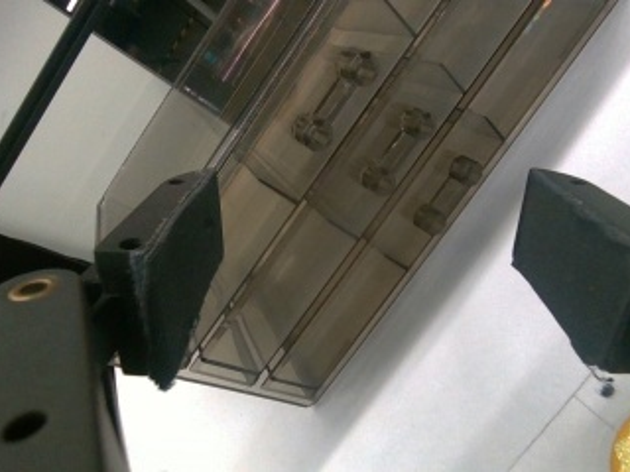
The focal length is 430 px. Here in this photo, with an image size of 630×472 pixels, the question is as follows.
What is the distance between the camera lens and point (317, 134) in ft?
0.48

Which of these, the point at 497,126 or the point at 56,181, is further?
the point at 56,181

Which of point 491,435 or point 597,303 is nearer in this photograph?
point 597,303

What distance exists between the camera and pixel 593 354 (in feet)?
0.26

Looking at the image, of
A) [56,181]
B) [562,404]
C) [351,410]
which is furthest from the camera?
[56,181]

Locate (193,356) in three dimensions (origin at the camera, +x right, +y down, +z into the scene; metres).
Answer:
(-0.045, 0.045, 0.163)

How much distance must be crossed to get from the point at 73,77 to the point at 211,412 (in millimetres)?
1100

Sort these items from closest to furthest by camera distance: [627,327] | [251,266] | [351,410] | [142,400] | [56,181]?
[627,327], [251,266], [351,410], [142,400], [56,181]

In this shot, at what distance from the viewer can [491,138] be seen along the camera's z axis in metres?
0.17

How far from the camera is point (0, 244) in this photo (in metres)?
1.01

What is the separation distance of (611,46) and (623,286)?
0.472ft

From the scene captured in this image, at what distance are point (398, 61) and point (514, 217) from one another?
7.7cm

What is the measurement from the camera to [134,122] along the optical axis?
1.20 metres

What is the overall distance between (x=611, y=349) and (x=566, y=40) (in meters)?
0.15

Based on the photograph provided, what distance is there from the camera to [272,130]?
0.461 feet

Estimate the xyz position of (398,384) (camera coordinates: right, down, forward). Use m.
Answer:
(0.035, 0.062, 0.176)

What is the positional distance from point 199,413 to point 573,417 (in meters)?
0.22

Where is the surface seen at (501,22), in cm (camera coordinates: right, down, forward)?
(6.9, -8.0, 15.4)

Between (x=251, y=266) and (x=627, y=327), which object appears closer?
(x=627, y=327)

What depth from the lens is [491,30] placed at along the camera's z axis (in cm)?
15.3

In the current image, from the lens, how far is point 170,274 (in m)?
0.08

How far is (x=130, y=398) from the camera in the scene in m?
0.35

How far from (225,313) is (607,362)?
12.3 cm
